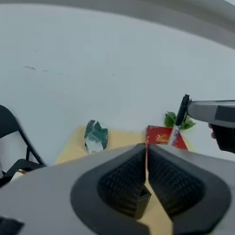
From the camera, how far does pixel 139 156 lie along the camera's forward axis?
0.102 metres

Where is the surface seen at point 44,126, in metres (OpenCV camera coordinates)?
(-0.431, 0.066, 0.783)

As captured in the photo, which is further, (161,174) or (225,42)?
(225,42)

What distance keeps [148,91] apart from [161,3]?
46.3 cm

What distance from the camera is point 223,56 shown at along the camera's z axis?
0.532 metres

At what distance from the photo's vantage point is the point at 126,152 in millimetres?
102

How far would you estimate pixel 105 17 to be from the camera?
1.669 ft

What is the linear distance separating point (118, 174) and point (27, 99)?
2.739ft

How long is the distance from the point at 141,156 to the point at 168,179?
1.10 inches

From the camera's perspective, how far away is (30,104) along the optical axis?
0.732 meters

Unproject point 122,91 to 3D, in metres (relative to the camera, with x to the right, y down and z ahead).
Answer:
(0.024, -0.130, 0.661)

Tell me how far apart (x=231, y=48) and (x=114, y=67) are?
70.3cm

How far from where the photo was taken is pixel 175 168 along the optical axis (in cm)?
7.7

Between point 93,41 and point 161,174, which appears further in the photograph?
point 93,41

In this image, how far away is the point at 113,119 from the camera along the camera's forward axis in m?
0.730

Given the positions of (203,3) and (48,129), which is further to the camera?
(48,129)

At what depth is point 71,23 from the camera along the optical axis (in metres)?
0.534

